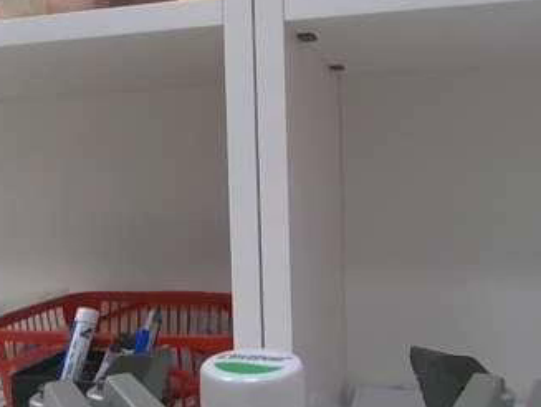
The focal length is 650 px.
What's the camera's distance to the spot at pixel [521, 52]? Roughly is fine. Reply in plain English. Roughly 52 cm from the viewpoint.
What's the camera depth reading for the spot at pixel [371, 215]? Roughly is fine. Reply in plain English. Depth: 62 cm.
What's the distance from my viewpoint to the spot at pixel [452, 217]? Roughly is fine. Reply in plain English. 61 cm or so.
